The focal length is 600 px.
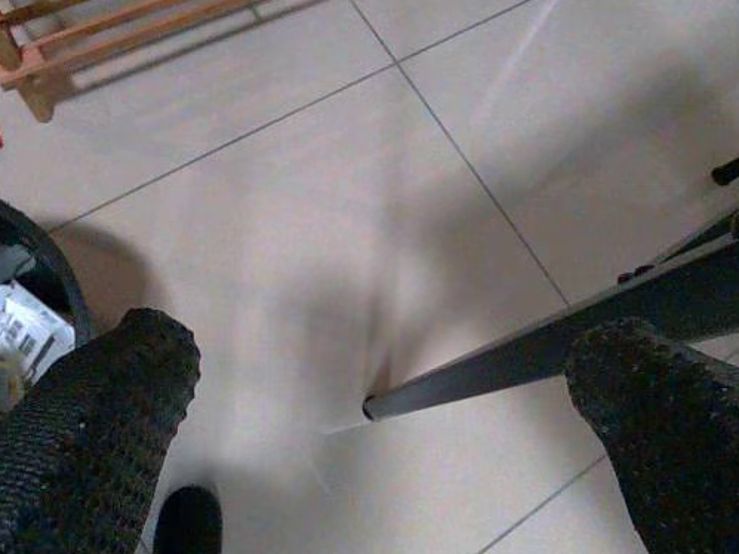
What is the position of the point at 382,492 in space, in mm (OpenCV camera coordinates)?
(13, 233, 647)

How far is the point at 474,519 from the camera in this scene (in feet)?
2.154

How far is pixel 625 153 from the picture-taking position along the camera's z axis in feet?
2.722

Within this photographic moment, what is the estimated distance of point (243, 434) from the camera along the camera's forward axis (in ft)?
2.092

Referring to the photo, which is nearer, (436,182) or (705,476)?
(705,476)

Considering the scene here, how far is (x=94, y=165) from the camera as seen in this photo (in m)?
0.678

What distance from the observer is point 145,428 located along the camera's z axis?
3.17 inches

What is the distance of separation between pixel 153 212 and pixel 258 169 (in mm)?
131

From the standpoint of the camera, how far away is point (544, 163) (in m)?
0.787

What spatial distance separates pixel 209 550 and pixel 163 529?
0.164 ft

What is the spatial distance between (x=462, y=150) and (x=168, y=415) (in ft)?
2.343

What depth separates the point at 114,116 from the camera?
69.5cm

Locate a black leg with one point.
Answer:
(511, 360)

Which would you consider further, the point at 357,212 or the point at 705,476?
the point at 357,212

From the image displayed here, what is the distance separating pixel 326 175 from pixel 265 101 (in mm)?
120

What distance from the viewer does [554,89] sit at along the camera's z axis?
82.0 centimetres

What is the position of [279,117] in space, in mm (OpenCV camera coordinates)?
(-112, -194, 732)

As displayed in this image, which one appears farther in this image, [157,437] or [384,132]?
[384,132]
